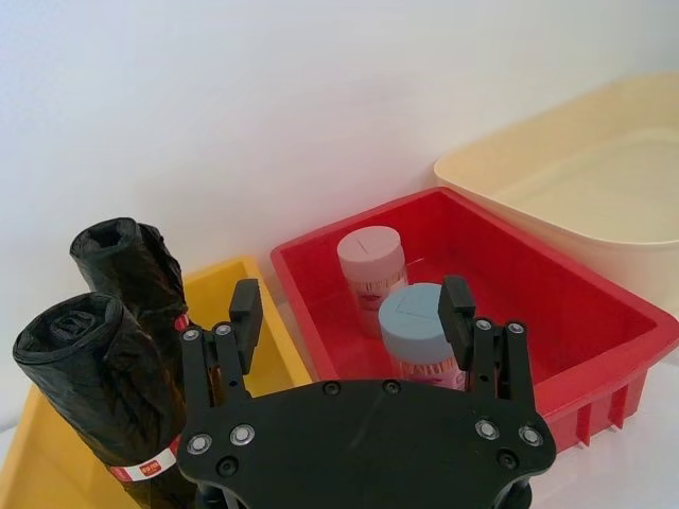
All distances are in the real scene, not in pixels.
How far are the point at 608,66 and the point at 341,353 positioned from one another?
0.494 meters

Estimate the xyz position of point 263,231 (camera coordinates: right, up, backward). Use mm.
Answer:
(-72, 23, -403)

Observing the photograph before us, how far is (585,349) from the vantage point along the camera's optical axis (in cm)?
27.8

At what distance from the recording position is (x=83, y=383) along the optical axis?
0.156 meters

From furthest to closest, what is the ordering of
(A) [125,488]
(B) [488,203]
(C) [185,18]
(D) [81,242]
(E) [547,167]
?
1. (E) [547,167]
2. (B) [488,203]
3. (C) [185,18]
4. (D) [81,242]
5. (A) [125,488]

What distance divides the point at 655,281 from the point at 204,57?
36.9cm

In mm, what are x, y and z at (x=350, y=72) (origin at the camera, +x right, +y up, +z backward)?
(11, 167, -380)

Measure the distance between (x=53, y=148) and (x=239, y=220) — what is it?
0.151 m

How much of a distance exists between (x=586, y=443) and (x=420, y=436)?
0.201m

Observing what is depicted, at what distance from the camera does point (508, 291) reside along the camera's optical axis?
345 millimetres

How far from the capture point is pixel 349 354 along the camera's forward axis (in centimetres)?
34.6

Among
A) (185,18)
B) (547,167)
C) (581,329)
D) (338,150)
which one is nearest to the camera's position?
(581,329)

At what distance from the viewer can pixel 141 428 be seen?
17.4cm

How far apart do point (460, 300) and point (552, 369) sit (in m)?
0.179

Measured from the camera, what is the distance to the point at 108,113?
0.310 m

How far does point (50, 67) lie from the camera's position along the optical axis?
0.283 metres

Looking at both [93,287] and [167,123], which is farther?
[167,123]

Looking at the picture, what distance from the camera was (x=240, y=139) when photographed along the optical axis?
1.183 feet

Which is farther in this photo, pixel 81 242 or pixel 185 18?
pixel 185 18

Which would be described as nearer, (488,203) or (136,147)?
(136,147)

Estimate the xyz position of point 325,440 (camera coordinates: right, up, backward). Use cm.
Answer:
(-0.3, -4.4, -9.9)

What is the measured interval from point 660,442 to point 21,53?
1.520 feet

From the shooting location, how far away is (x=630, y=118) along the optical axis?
554 millimetres
